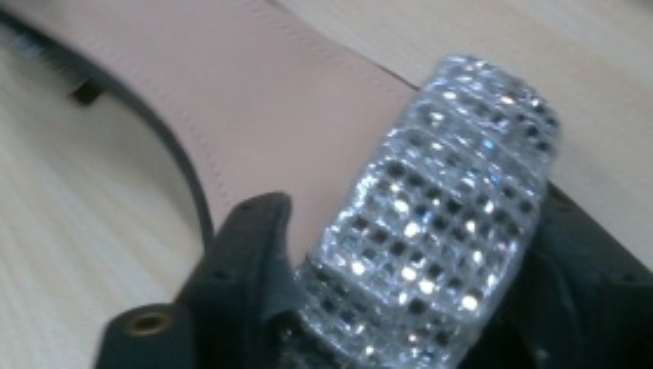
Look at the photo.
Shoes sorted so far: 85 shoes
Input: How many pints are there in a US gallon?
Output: There are eight pints in a US gallon.
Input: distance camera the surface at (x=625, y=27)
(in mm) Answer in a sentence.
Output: I'd say 154 millimetres.
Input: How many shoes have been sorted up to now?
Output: 85 shoes
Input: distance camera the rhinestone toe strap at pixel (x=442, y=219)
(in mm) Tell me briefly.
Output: Approximately 97 millimetres.
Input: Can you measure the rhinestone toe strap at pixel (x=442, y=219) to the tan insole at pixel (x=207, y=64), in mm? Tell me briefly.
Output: About 107 millimetres apart.
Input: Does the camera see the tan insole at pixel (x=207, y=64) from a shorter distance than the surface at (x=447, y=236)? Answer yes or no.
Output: no
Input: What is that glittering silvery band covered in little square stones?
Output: It's the decorated strap of a sandal.
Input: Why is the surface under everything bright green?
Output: It isn't green; it's pale beige.
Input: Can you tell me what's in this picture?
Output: A slightly blurry close-up shows a sandal with a sparkly strap and a pinkish-tan insole on a pale wood-look surface, with black gripper parts at the bottom edge.
